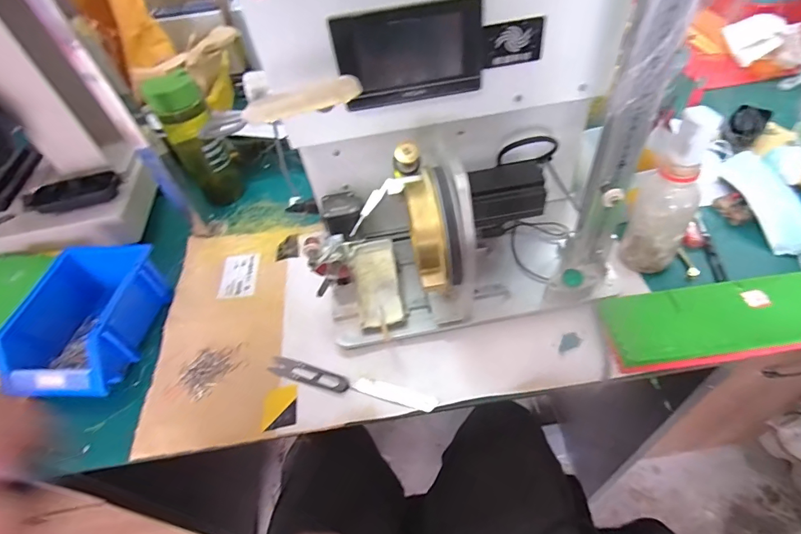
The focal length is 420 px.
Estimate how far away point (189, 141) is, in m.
0.617
